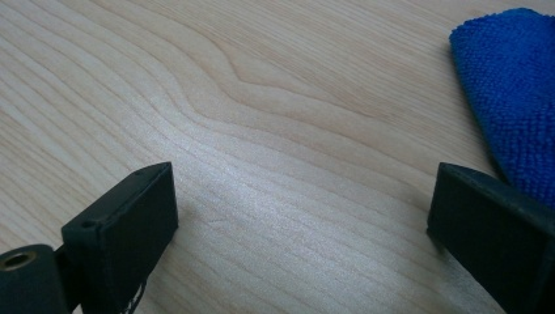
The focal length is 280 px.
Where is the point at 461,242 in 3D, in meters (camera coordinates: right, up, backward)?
(0.049, -0.023, -0.075)

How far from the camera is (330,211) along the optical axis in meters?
0.10

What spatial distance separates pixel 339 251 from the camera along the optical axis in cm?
9.4

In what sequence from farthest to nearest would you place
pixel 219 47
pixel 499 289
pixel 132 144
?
pixel 219 47 → pixel 132 144 → pixel 499 289

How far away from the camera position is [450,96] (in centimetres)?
12.4

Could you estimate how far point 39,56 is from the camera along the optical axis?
137mm

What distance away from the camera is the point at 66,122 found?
119mm

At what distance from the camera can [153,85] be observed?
12.8 cm

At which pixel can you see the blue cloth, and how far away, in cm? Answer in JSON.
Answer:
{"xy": [515, 92], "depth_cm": 10.7}

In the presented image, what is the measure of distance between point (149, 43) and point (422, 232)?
5.75 inches

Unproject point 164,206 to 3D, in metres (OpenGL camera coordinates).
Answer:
(-0.031, -0.013, -0.079)

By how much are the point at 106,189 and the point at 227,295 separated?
0.06 m

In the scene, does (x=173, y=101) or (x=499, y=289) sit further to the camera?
(x=173, y=101)

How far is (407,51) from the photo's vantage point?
136 millimetres

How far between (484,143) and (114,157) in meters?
0.15

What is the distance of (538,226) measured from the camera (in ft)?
0.18

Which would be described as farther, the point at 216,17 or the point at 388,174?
the point at 216,17

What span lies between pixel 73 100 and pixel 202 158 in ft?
0.22
